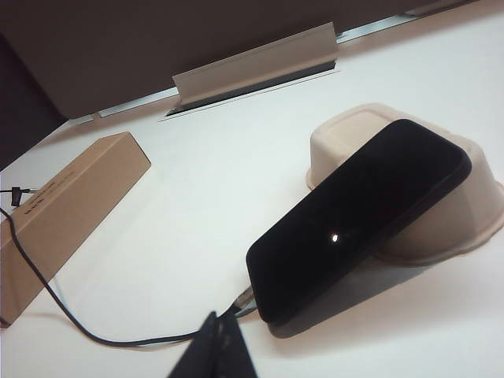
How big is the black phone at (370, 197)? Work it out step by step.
True span ≈ 16.1 cm
Edge pixels: (254, 290), (444, 138)
Span in pixels = √((444 - 254)² + (290 - 138)²) = 243 px
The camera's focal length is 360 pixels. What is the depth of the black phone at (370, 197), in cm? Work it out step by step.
Depth = focal length · true span / span in pixels = 360 · 16.1 / 243 = 23.9 cm
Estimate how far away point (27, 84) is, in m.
1.06
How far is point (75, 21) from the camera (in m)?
0.83
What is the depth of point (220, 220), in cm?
38.6
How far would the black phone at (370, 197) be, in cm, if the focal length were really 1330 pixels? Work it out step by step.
Depth = focal length · true span / span in pixels = 1330 · 16.1 / 243 = 88.1 cm
